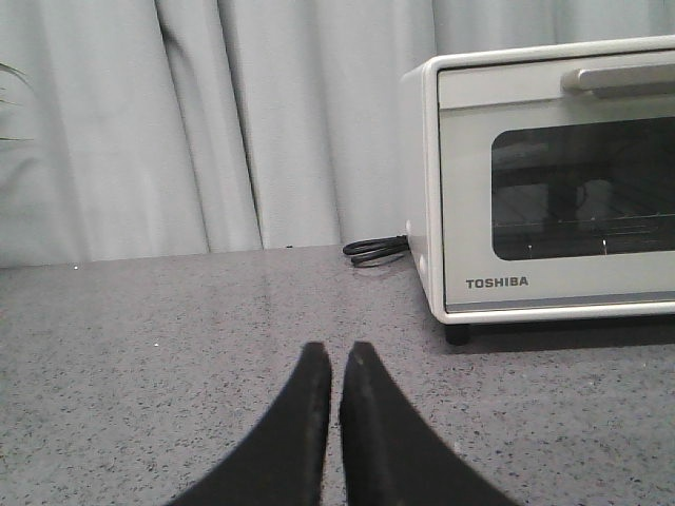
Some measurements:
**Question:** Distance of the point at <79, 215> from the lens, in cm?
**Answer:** 71.4 centimetres

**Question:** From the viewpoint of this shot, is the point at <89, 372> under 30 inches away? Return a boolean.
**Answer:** true

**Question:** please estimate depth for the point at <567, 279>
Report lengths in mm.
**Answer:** 353 millimetres

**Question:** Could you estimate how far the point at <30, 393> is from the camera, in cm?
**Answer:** 37.7 centimetres

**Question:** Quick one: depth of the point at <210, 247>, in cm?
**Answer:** 71.1 centimetres

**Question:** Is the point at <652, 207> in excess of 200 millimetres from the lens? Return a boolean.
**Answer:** true

